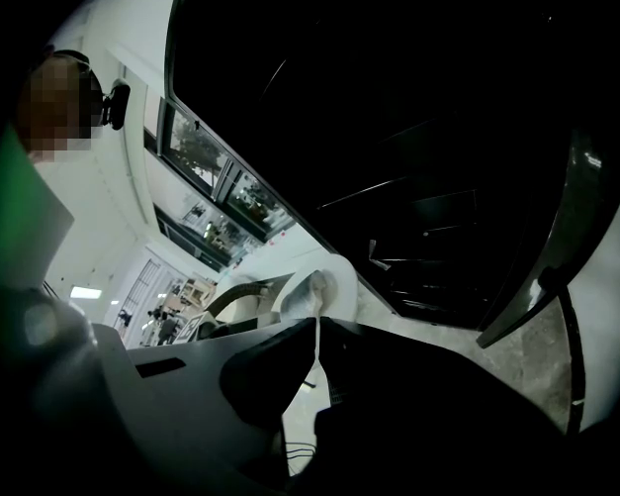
From the camera's point of view, which is nearer: pixel (205, 160) or pixel (265, 317)?
pixel (265, 317)
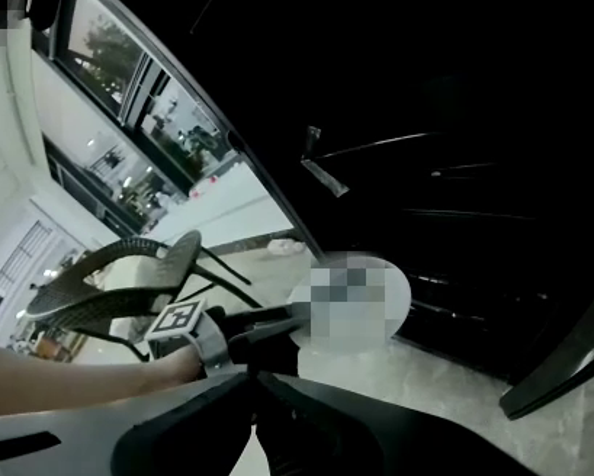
From the camera's point of view, which is nearer: pixel (134, 116) or pixel (61, 193)?
pixel (134, 116)
